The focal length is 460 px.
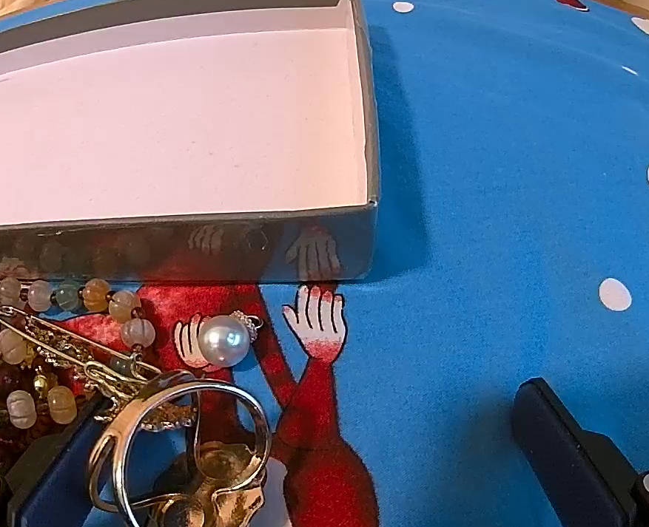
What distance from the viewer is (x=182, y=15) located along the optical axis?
219 mm

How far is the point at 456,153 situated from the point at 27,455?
0.553 ft

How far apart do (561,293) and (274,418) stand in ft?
0.311

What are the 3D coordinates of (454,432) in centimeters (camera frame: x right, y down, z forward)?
(3.3, 4.3, 10.7)

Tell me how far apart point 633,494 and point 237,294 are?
114 mm

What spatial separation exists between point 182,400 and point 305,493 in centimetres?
3.9

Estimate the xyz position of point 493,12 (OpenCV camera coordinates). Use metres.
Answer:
(0.112, -0.166, 0.254)

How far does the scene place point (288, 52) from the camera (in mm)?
213

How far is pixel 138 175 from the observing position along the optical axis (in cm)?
16.1

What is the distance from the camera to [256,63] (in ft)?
0.678

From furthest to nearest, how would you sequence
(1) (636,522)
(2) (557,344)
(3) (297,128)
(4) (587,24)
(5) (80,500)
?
1. (4) (587,24)
2. (3) (297,128)
3. (2) (557,344)
4. (5) (80,500)
5. (1) (636,522)

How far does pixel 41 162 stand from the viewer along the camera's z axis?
0.170 meters

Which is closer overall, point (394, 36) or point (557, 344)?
point (557, 344)

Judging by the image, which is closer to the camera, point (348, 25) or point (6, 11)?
point (348, 25)

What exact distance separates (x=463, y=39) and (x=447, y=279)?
16.7cm

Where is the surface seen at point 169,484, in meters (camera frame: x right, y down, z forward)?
(-0.038, 0.055, 0.099)

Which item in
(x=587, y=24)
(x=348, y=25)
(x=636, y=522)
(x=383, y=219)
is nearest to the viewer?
(x=636, y=522)

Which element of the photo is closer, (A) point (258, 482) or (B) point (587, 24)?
(A) point (258, 482)

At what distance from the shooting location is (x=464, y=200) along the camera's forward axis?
154 mm

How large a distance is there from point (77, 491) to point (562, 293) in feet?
0.470

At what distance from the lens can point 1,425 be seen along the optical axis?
9.4 centimetres

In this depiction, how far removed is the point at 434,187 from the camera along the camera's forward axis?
0.158 m

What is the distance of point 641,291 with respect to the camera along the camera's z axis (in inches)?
5.09
